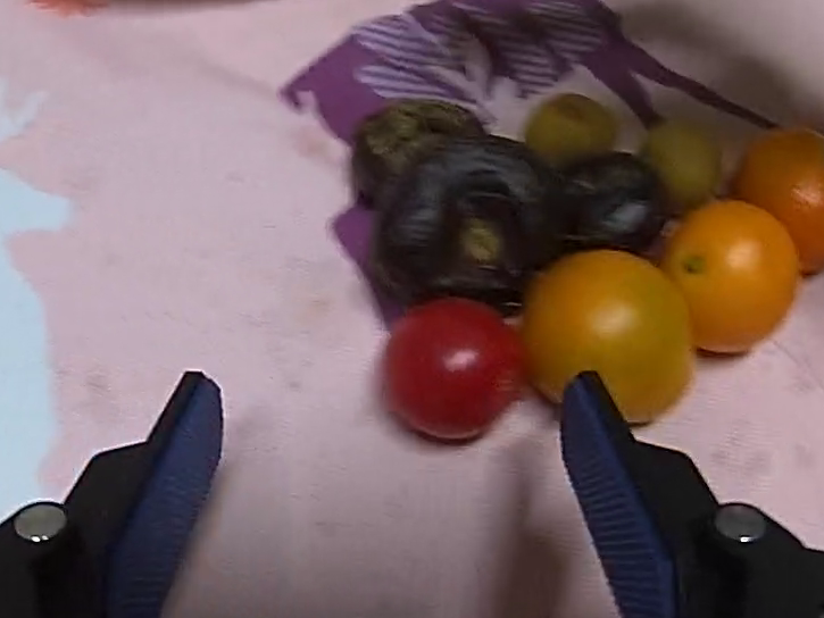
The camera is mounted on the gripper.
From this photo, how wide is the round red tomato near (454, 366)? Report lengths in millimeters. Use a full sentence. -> A gripper closing on the round red tomato near (454, 366) needs an opening of about 29 mm.
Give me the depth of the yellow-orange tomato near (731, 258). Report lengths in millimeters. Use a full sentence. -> The yellow-orange tomato near (731, 258) has a depth from the camera of 147 mm.
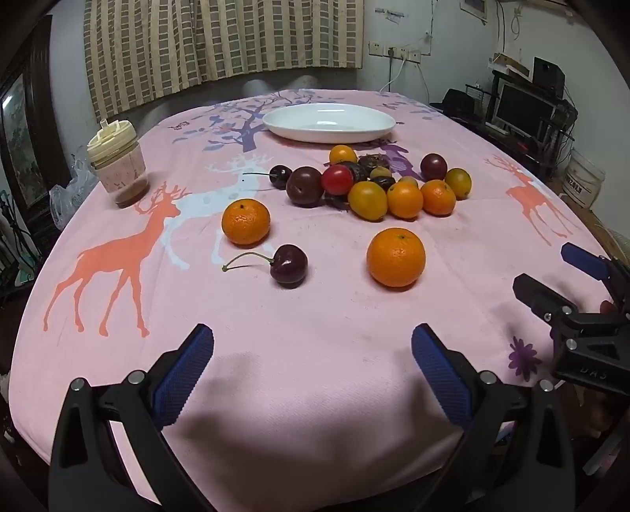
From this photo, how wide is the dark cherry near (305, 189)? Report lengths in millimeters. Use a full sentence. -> A gripper closing on the dark cherry near (305, 189) needs an opening of about 36 mm.
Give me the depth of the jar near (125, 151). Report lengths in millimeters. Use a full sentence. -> The jar near (125, 151) has a depth from the camera of 233 mm.
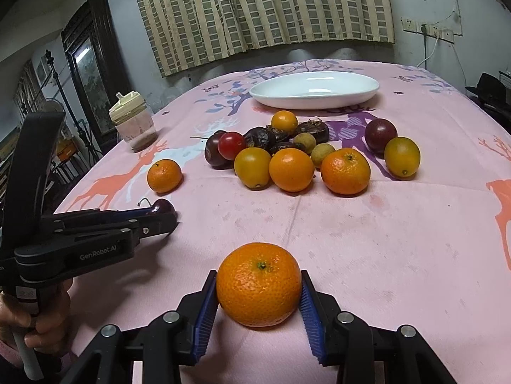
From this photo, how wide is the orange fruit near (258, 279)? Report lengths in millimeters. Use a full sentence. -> A gripper closing on the orange fruit near (258, 279) needs an opening of about 42 mm.
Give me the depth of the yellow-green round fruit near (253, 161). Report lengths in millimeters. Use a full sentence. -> The yellow-green round fruit near (253, 161) has a depth from the camera of 193 mm.
